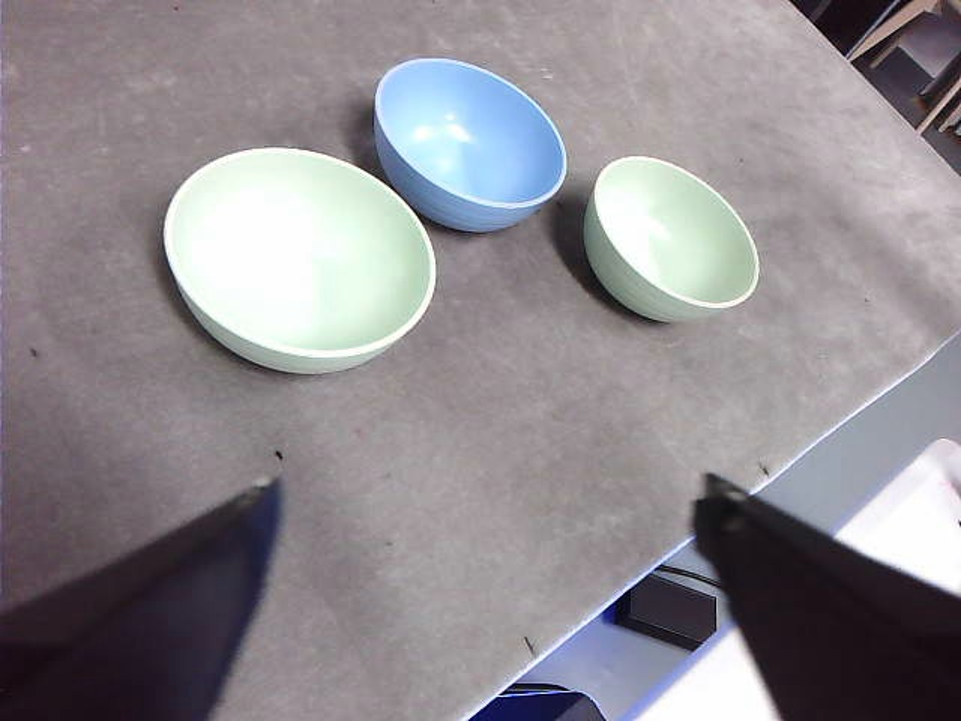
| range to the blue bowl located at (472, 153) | 517 millimetres |
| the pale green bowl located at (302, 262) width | 136 millimetres |
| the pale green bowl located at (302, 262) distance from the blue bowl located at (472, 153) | 177 millimetres |
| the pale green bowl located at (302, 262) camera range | 407 millimetres |
